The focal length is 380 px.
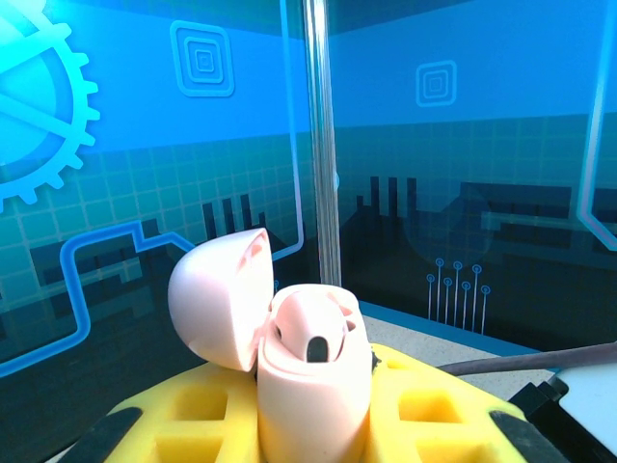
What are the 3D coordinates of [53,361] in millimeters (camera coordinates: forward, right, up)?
(510, -350, -179)

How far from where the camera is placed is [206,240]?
679mm

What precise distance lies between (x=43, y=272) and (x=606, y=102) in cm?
81.4

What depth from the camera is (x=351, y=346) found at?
2.51 inches

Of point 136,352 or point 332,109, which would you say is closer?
point 136,352

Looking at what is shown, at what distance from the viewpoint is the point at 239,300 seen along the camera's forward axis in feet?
0.202

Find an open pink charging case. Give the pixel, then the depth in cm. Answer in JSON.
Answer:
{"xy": [313, 381], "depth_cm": 5.6}

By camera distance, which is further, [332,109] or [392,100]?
[332,109]

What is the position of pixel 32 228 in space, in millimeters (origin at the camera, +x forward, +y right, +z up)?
(477, -355, 4)

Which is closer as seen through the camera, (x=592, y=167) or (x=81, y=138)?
(x=81, y=138)

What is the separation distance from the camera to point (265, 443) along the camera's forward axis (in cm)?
6.1

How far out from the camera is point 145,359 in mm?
612

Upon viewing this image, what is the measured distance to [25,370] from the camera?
1.597ft

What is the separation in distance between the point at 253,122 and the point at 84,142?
0.308 m

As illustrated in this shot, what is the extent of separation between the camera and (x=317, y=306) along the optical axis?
6.6cm

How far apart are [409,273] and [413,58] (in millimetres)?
434

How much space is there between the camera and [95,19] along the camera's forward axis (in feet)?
1.655

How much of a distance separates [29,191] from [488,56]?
0.707 meters
